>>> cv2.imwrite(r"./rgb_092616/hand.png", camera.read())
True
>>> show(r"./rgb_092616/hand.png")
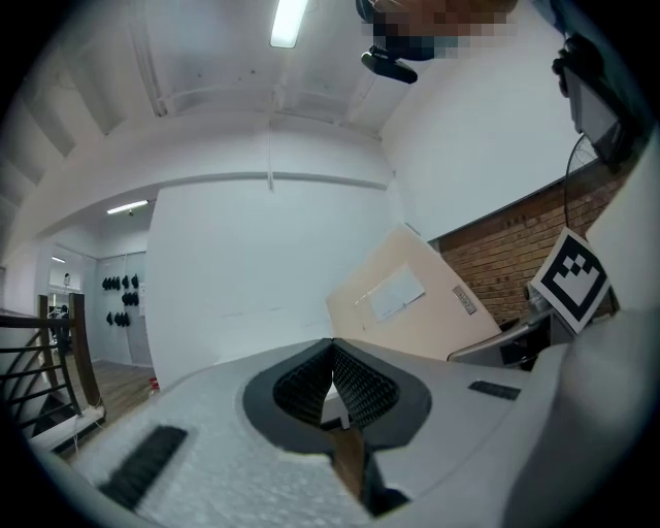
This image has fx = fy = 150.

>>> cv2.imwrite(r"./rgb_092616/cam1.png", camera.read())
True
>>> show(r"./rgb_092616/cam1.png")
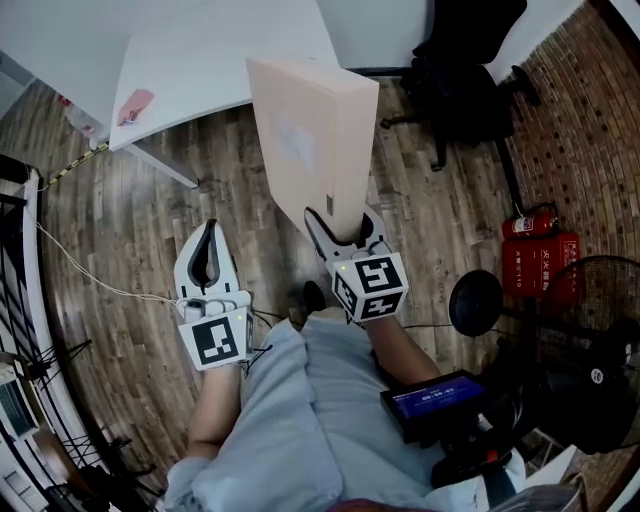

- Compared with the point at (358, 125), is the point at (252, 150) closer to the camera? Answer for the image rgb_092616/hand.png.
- Yes
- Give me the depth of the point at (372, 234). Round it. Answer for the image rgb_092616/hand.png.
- Relative to the camera, the point at (372, 234) sits at a depth of 1.4 metres.
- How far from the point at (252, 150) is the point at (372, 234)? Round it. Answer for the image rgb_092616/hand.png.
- The point at (252, 150) lies at a distance from the point at (372, 234) of about 1.4 metres.
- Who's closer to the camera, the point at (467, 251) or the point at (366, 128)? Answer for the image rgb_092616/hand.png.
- Of the point at (366, 128) and the point at (467, 251), the one nearer the lens is the point at (467, 251).
